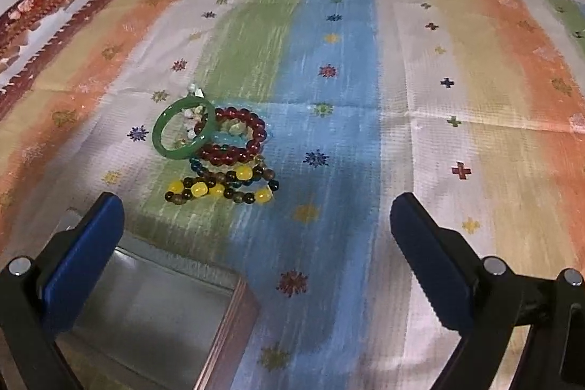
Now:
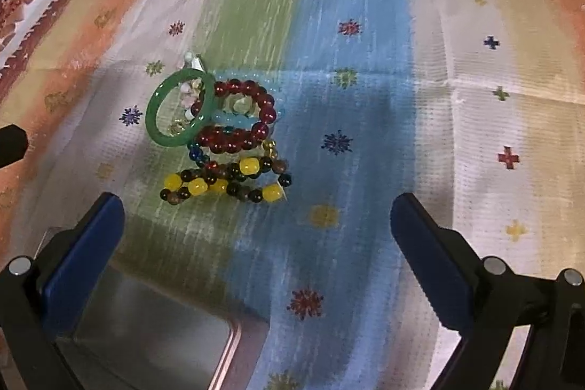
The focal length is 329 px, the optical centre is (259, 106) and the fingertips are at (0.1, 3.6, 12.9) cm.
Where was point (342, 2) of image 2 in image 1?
[322, 51]
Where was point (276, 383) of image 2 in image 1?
[269, 356]
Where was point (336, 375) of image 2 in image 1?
[322, 344]
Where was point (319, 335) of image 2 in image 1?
[305, 309]
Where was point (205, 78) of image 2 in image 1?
[206, 105]
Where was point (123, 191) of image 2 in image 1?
[129, 194]
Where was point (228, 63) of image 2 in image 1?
[225, 96]
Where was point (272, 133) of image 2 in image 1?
[262, 150]
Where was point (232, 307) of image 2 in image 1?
[227, 287]
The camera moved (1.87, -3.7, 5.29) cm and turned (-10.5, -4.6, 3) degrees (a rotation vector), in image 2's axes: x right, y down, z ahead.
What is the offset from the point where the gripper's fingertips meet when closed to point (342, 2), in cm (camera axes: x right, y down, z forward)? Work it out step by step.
In image 1: (322, 51)
Lens distortion: too large to triangulate
Depth ≈ 31.5 cm
Right of the camera ≈ 8.5 cm
Down from the camera ≈ -10.6 cm
From the fingertips = (right, down, depth) - fingertips = (8.5, -10.6, 31.5) - (0.1, 3.6, 12.9) = (8.4, -14.2, 18.6) cm
Between the fingers? no
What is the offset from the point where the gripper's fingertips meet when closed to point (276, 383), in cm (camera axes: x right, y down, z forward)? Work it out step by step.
In image 1: (269, 356)
Lens distortion: too large to triangulate
Depth ≈ 14.7 cm
Right of the camera ≈ 1.1 cm
Down from the camera ≈ 16.9 cm
From the fingertips = (right, down, depth) - fingertips = (1.1, 16.9, 14.7) - (0.1, 3.6, 12.9) = (1.0, 13.3, 1.8) cm
Between the fingers? no
